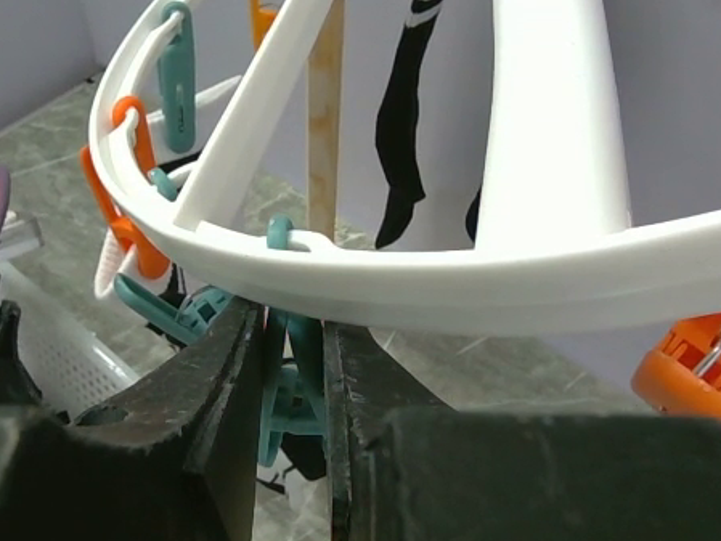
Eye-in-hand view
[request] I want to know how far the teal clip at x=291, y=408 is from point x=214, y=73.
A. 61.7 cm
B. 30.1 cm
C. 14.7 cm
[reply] A. 61.7 cm
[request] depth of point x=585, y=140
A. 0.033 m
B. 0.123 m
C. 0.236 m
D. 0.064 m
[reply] B. 0.123 m
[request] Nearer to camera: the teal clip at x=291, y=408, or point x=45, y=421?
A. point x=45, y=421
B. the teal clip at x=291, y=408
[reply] A. point x=45, y=421
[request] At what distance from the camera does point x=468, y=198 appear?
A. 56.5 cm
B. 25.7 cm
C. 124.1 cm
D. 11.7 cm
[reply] A. 56.5 cm
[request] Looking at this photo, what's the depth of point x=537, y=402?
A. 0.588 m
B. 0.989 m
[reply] A. 0.588 m
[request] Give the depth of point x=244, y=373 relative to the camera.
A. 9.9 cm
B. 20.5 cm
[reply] A. 9.9 cm
